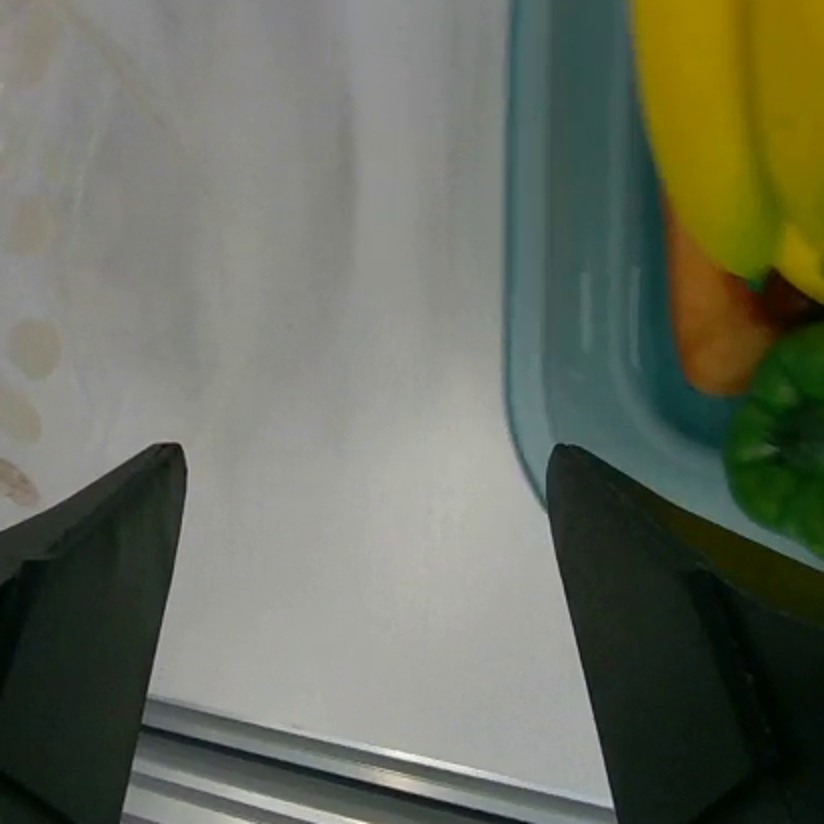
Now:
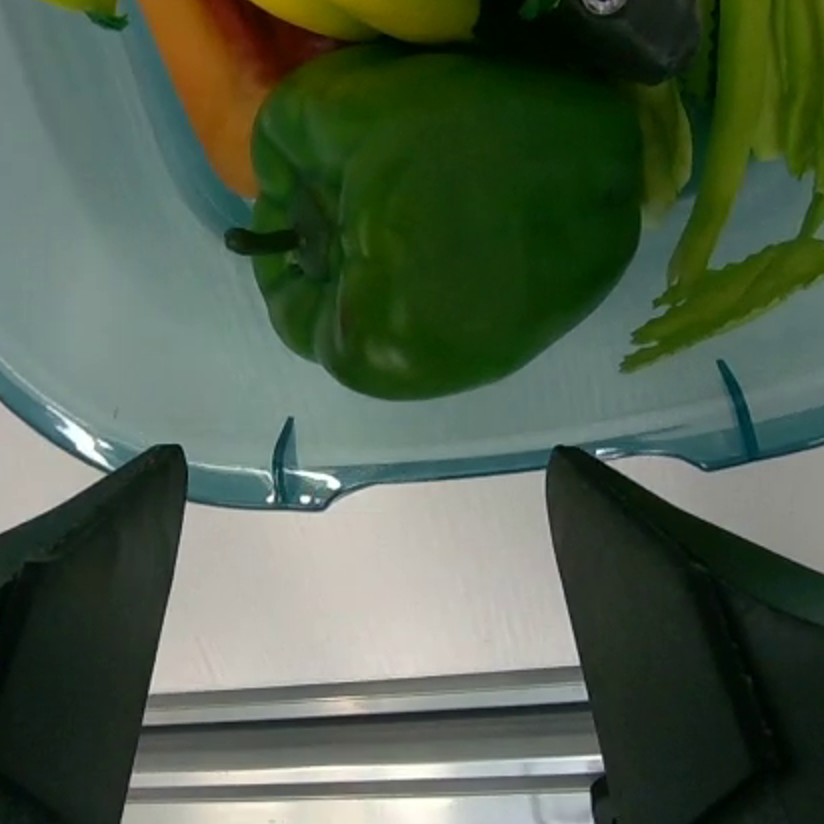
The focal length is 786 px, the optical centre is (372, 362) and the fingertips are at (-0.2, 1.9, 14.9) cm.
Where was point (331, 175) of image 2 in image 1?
out of view
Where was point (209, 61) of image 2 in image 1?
[716, 295]
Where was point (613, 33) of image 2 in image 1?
out of view
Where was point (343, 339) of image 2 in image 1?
out of view
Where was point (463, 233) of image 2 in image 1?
out of view
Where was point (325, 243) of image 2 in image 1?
out of view
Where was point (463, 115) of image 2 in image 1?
out of view
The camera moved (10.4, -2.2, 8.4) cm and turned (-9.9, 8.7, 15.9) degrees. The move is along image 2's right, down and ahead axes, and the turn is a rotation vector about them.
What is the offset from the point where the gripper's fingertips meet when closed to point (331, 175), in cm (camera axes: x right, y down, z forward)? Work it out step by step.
Same point in image 1: out of view, so can't triangulate
Depth by eye ≈ 15.5 cm
Right of the camera = (x − centre x) × depth ÷ focal length = (331 − 372) × 15.5 ÷ 786 = -0.8 cm
Down from the camera = (y − centre y) × depth ÷ focal length = (175 − 362) × 15.5 ÷ 786 = -3.7 cm
From the fingertips = (right, down, depth) − fingertips = (-0.8, -3.7, 15.5) − (-0.2, 1.9, 14.9) = (-0.6, -5.6, 0.6) cm
Between the fingers? no
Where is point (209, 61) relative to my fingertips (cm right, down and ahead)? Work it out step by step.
Same point in image 1: (716, 295)
Lens distortion: small
Corrected for the turn = (716, 295) rotated by (9.9, -8.7, -15.9) degrees = (544, 88)
Parallax in x = 544 − 209 = 335 px
Pixels from centre = 544 − 372 = 172 px
Depth = (focal length × move right − pixels from centre × move ahead) ÷ parallax = (786 × 10.4 − 172 × 8.4) ÷ 335 = (8174.4 − 1444.8) ÷ 335 = 6729.6 ÷ 335 = 20.1 cm
Right of the camera = (x − centre x) × depth ÷ focal length = (209 − 372) × 20.1 ÷ 786 = -4.2 cm
Down from the camera = (y − centre y) × depth ÷ focal length = (61 − 362) × 20.1 ÷ 786 = -7.7 cm
From the fingertips = (right, down, depth) − fingertips = (-4.2, -7.7, 20.1) − (-0.2, 1.9, 14.9) = (-4.0, -9.6, 5.2) cm
Between the fingers? no
